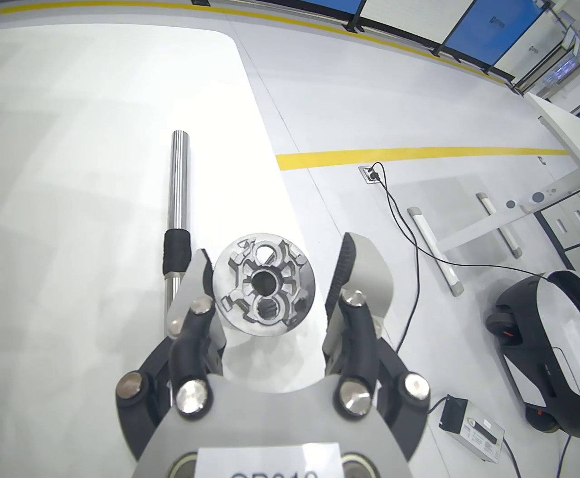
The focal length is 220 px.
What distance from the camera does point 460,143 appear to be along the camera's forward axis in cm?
171.7

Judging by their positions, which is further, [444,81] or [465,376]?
[444,81]

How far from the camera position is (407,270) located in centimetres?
100.6

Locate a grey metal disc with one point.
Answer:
(264, 289)

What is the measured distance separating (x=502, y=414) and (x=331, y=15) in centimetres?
313.0

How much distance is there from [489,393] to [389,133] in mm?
1505

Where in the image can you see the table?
(90, 180)

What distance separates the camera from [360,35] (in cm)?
209.1

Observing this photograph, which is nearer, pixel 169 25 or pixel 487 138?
pixel 169 25

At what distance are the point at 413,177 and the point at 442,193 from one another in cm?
21.5

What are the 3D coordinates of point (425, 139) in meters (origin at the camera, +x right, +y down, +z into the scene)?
(1.072, -0.713, 1.572)

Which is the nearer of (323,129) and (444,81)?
(323,129)

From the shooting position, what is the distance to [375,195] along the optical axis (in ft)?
3.829

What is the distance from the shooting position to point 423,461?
0.697m

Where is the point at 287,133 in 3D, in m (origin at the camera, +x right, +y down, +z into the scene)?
(0.023, -0.544, 1.169)

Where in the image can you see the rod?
(178, 180)

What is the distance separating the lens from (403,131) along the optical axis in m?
1.525

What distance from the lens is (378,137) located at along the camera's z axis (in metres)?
1.397

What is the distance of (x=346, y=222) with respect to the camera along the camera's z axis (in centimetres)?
101.7

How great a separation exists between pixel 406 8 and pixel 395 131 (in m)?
1.806
